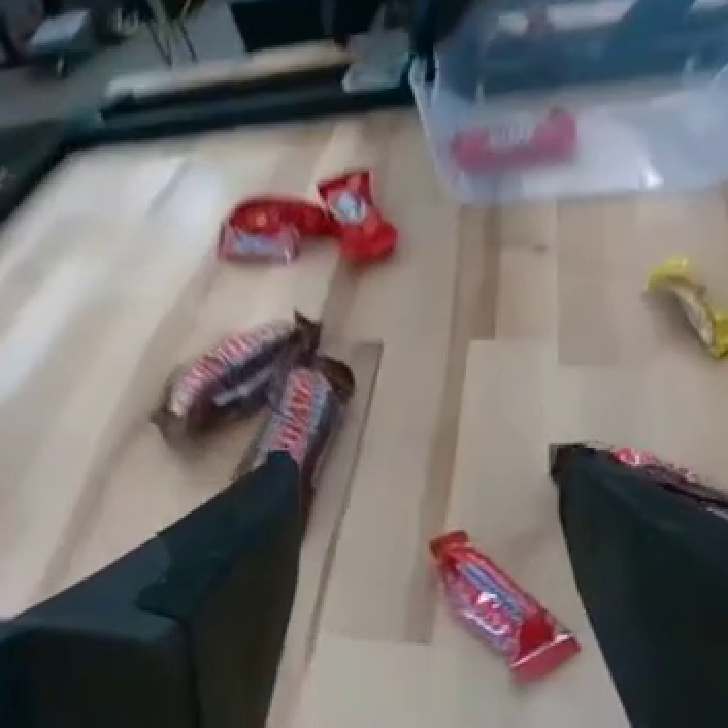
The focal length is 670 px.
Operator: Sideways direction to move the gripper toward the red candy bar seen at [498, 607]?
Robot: right
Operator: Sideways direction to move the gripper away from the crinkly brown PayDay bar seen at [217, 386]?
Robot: right
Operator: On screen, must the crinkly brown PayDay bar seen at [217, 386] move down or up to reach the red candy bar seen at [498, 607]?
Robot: down
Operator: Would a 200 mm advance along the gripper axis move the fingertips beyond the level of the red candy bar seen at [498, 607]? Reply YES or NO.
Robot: YES
